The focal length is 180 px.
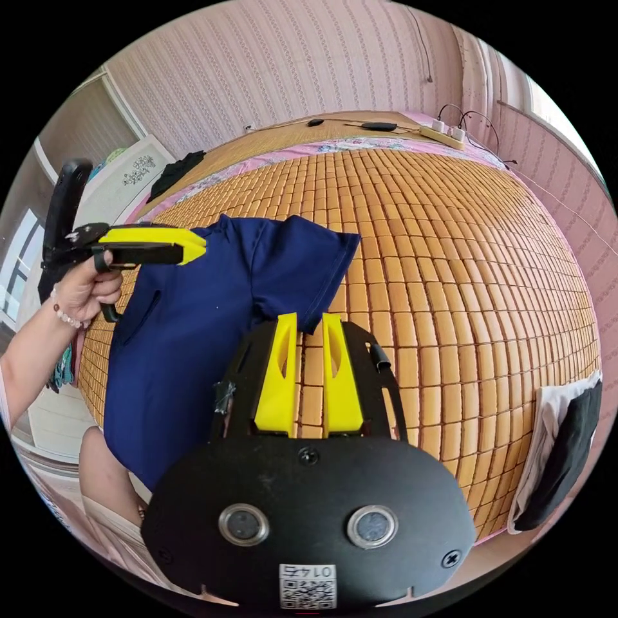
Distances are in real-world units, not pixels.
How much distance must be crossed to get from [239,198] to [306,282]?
1.153ft

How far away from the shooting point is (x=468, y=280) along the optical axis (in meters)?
0.180

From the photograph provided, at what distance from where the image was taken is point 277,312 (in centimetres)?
20.6

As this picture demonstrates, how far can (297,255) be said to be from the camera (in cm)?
23.9

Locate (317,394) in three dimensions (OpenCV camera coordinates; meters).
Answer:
(0.008, 0.080, 0.171)

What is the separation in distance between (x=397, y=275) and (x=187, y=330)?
0.307 m

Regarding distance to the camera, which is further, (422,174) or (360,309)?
(422,174)

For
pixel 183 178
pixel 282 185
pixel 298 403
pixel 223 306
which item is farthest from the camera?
pixel 183 178

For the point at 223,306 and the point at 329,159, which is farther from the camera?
the point at 329,159

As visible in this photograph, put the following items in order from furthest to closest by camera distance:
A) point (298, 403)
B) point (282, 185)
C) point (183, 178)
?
point (183, 178)
point (282, 185)
point (298, 403)

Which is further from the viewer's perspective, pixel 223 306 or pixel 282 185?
pixel 282 185

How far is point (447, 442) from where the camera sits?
0.395 ft

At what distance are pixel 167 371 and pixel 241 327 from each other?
15.2cm

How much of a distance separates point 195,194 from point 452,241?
82.5 centimetres

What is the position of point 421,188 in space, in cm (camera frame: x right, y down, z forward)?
(22.0, -24.8, 26.5)

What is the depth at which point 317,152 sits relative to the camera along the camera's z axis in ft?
1.407

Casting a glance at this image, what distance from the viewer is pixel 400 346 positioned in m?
0.172

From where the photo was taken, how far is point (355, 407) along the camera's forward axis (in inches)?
2.48

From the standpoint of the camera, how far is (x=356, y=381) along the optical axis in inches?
2.86

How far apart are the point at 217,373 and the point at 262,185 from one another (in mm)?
442

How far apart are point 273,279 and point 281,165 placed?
443 mm

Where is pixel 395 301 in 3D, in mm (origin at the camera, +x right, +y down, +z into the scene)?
(98, -15, 193)

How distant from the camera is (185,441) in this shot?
17.0 centimetres
